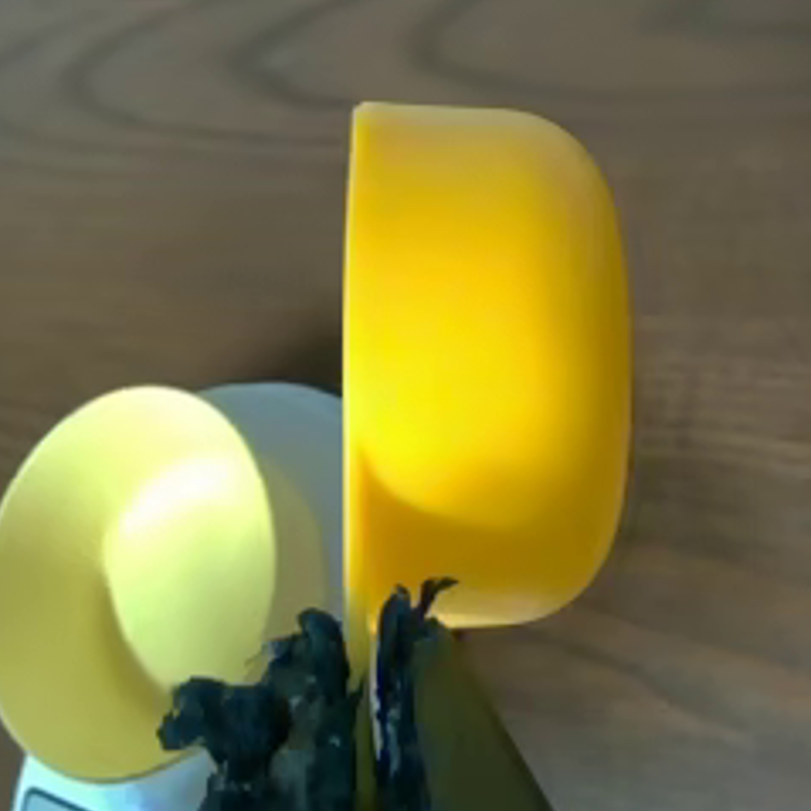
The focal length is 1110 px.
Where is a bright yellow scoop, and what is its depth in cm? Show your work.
Position in the image: (483, 262)
Edges: (486, 110), (486, 622)
Span in the image = 622 - 110 = 512 px
Actual span: about 5.5 cm
Depth = focal length * actual span / span in the image = 1110 * 5.5 / 512 = 11.9 cm
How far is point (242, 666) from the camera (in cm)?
34.9
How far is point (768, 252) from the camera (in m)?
0.35
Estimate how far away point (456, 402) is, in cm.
10.7
